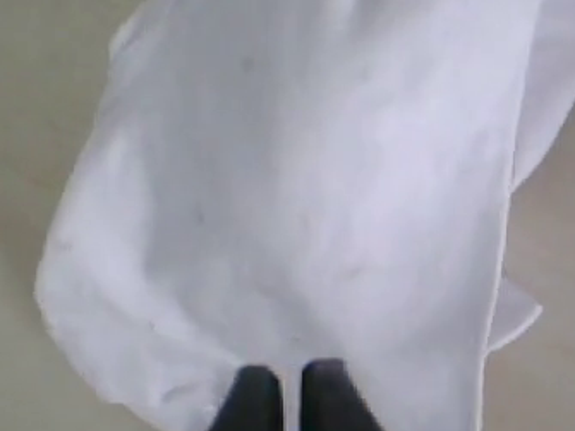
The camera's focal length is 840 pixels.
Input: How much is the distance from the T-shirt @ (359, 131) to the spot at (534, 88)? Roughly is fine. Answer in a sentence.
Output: The spot at (534, 88) lies at a distance from the T-shirt @ (359, 131) of about 3 inches.
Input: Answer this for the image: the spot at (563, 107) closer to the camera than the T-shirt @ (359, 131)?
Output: no
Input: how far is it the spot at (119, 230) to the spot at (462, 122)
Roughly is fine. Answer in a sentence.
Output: A straight line from the spot at (119, 230) to the spot at (462, 122) would be 5 inches long.
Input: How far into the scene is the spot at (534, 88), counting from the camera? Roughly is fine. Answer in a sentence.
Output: The z-distance from the camera to the spot at (534, 88) is 10 inches.
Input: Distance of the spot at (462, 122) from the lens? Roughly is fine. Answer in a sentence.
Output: The distance from the camera to the spot at (462, 122) is 8 inches.
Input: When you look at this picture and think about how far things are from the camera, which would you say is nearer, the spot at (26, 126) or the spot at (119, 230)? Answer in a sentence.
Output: Between the spot at (26, 126) and the spot at (119, 230), the one more in the foreground is the spot at (119, 230).
